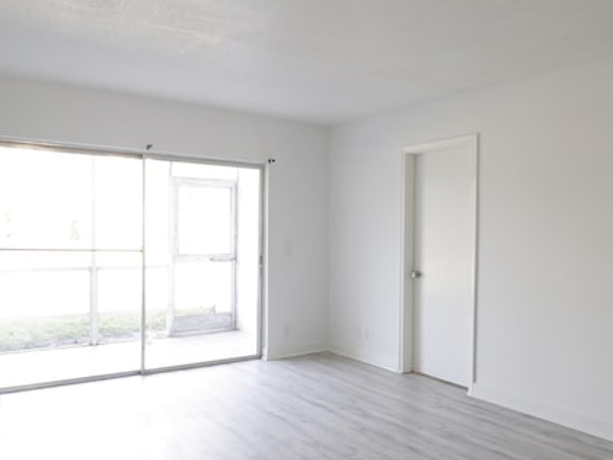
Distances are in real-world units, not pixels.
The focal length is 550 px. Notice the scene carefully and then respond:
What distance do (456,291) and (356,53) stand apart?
92.3 inches

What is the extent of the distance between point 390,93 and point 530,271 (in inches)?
76.0

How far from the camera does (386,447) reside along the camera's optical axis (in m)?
3.45

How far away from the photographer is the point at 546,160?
403cm

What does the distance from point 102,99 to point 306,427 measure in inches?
132

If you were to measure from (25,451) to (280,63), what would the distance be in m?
3.06

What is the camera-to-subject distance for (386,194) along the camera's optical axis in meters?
5.57

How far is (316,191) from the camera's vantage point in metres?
6.33

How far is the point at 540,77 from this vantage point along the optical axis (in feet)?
13.4

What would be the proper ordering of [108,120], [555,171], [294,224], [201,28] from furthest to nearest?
[294,224] > [108,120] > [555,171] > [201,28]

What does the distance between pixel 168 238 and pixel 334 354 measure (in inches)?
92.3

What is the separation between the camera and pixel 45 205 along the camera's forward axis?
5.81 metres

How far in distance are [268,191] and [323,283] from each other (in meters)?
1.26

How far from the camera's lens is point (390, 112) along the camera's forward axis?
18.1 ft

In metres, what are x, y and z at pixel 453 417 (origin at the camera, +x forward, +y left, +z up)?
(4.02, -1.11, -1.41)

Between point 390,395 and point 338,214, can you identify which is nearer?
point 390,395

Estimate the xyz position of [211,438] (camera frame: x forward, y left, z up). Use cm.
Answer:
(365, 63, -139)

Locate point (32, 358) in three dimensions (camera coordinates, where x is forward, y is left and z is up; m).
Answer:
(5.79, 2.80, -1.33)

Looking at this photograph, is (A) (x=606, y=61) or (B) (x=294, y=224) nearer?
(A) (x=606, y=61)

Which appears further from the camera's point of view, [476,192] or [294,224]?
[294,224]

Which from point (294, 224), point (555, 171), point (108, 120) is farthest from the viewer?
point (294, 224)

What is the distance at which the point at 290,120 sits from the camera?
6081 millimetres

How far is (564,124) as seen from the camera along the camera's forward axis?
392 centimetres
